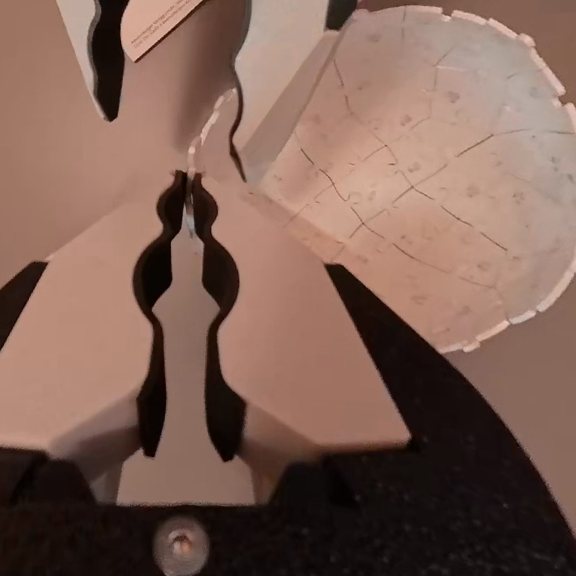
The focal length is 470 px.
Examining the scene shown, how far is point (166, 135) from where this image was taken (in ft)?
0.751

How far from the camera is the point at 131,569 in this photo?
0.164 feet

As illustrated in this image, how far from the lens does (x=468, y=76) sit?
0.178 meters

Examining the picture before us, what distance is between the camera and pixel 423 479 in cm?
7.0

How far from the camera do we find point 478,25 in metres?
0.157
